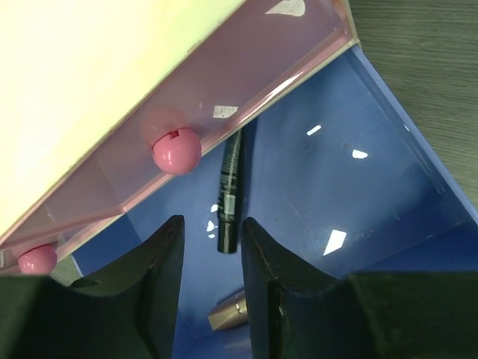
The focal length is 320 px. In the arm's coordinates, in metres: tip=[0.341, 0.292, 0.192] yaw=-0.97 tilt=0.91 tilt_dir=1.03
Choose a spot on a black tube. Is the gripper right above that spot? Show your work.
Black tube: at (231, 187)
Going straight down, the gripper lands at: (272, 200)
Error right in the image ≈ -0.023 m
Error up in the image ≈ 0.009 m
Image right, in the arm's axes = (cos(yaw), sin(yaw)) = (cos(-0.97), sin(-0.97)) = (0.565, -0.825)
Image up, in the arm's axes = (-sin(yaw), cos(yaw)) = (0.825, 0.565)
Move = error right × image right + error up × image up = -0.023 × (0.565, -0.825) + 0.009 × (0.825, 0.565) = (-0.006, 0.024) m
New position = tip + move = (0.341, 0.292) + (-0.006, 0.024) = (0.335, 0.316) m
Distance to move = √((-0.006)² + 0.024²) = 0.025 m
Lined up (within 0.02 m)? 0.025 ≥ 0.02, so no
